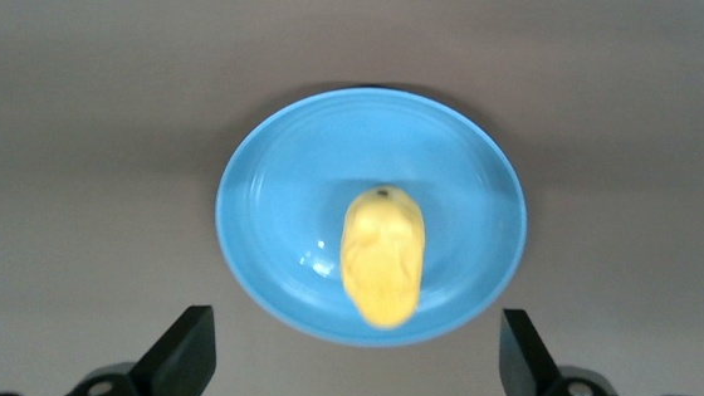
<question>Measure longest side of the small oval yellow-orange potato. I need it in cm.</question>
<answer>About 8.8 centimetres</answer>
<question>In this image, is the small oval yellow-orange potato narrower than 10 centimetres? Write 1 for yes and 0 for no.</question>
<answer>1</answer>
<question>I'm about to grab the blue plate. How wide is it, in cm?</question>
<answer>About 19.8 centimetres</answer>
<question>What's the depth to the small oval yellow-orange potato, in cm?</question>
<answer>About 28.5 centimetres</answer>
